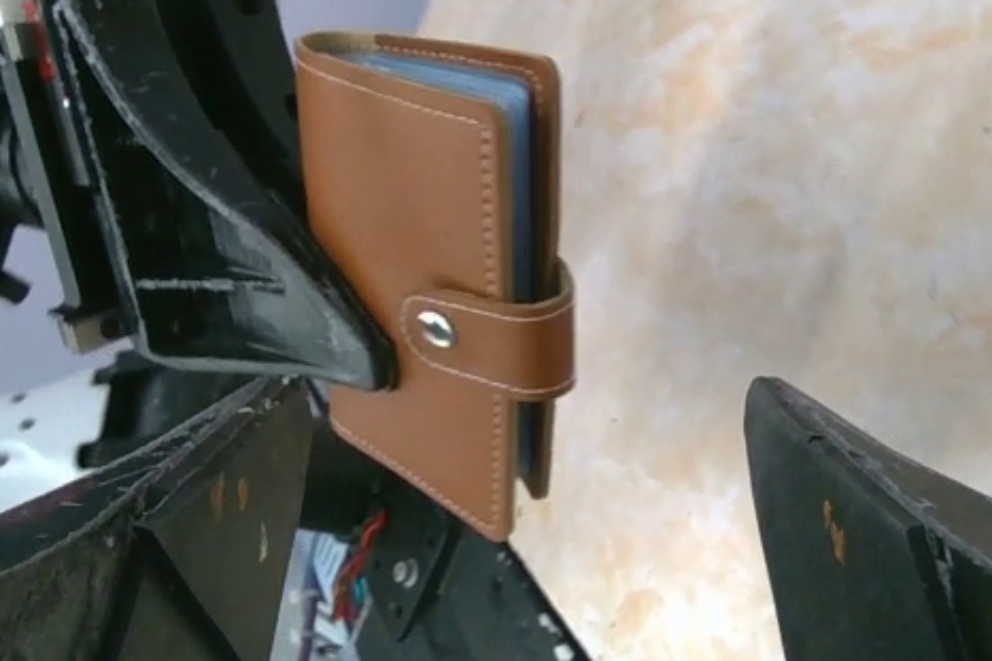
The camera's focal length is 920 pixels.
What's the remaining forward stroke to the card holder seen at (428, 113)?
Approximately 0.06 m.
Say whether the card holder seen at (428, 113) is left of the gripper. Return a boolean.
True
